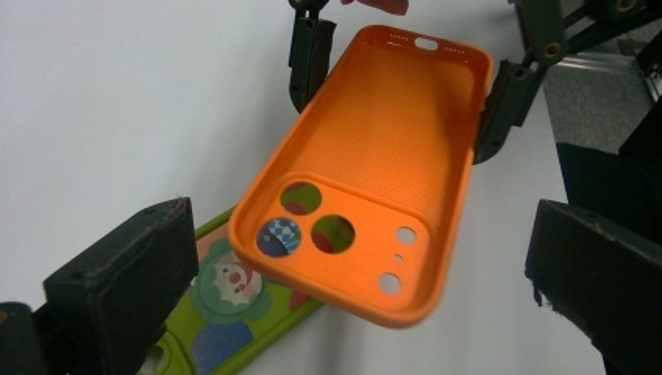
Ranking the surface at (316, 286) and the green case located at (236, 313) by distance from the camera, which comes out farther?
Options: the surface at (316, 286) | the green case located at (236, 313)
the green case located at (236, 313)
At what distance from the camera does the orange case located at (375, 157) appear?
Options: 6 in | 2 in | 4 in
6 in
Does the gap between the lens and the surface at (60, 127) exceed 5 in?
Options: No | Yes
Yes
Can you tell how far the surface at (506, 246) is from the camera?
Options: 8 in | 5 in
8 in
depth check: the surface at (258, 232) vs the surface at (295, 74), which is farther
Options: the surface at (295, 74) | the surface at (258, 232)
the surface at (295, 74)
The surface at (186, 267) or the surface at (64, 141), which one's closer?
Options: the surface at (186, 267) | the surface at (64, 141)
the surface at (186, 267)
